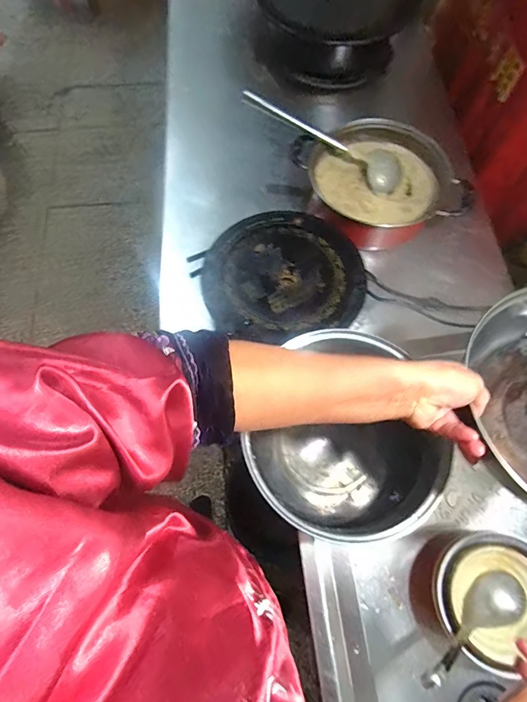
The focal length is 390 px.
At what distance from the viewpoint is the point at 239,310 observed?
65.4 centimetres

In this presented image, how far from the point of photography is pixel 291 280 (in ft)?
2.213

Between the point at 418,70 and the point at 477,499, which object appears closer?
the point at 477,499

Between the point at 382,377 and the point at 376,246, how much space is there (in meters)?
0.521

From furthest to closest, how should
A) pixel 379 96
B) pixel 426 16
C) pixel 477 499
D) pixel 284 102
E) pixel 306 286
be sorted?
pixel 379 96, pixel 426 16, pixel 284 102, pixel 477 499, pixel 306 286

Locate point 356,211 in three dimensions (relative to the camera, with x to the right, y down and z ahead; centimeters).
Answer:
(18.0, -27.0, 75.6)

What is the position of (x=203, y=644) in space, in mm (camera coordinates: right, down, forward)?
(-31, 154, 205)

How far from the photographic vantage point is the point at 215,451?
139.1 cm

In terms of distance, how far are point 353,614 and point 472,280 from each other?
0.610 meters

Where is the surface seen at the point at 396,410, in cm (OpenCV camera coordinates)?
(12.0, 5.4, 35.2)

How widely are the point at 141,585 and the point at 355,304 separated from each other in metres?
0.533

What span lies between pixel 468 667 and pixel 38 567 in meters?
0.804

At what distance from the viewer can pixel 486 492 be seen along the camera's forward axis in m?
0.775

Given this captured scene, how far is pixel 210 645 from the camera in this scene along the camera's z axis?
205 mm

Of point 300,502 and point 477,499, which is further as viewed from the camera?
point 477,499

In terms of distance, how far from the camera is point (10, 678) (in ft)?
0.432

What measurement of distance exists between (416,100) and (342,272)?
1.093 m

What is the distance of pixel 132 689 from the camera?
0.559 feet

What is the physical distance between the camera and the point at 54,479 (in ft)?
0.604

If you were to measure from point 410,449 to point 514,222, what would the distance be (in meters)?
0.650

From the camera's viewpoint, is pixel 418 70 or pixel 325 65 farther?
pixel 418 70

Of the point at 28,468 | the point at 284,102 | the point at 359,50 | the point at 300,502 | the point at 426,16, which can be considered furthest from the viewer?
the point at 426,16

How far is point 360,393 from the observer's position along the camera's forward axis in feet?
1.135
